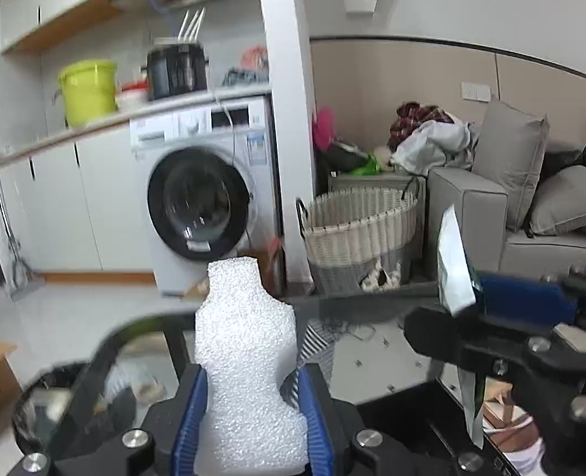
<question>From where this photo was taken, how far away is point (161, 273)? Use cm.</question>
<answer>It's roughly 148.9 centimeters from the lens.</answer>
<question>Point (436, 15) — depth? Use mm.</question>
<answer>Approximately 1463 millimeters.</answer>
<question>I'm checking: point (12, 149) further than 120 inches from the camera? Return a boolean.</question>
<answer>False</answer>
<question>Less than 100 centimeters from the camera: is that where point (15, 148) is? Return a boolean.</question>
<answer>False</answer>
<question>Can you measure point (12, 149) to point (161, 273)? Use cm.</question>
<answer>Straight line: 144.6 centimeters.</answer>
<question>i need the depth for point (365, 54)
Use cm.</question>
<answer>I'd estimate 160.8 centimeters.</answer>
